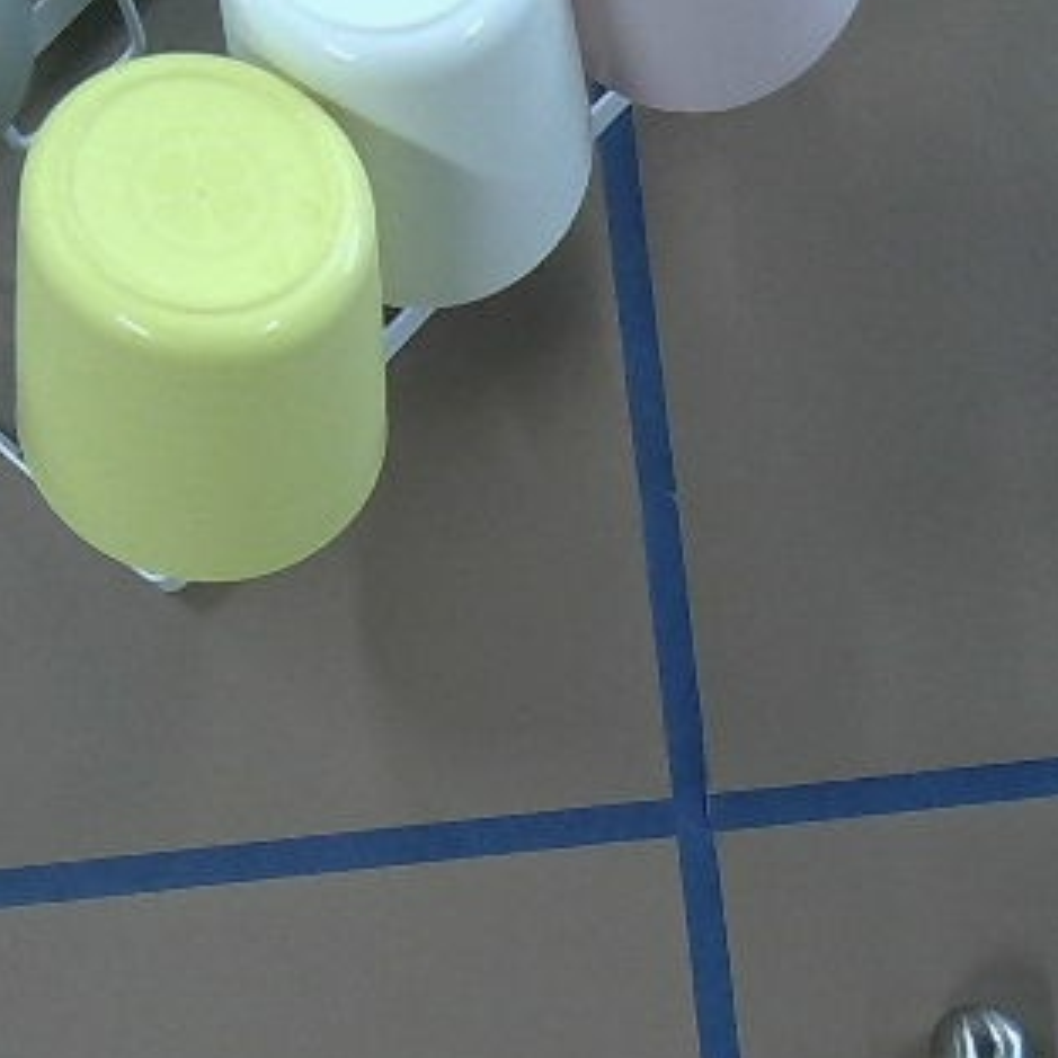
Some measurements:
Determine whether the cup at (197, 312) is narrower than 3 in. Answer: yes
